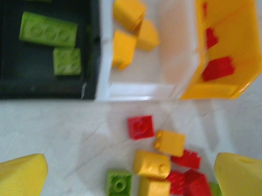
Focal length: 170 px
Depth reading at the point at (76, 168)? 22.0 centimetres
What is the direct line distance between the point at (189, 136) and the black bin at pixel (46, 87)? 23.1 centimetres
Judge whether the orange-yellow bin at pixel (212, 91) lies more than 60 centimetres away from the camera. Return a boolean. false
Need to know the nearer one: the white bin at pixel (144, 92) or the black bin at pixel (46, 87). the black bin
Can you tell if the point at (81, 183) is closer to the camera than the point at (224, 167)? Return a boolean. false
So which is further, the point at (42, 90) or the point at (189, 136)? the point at (189, 136)
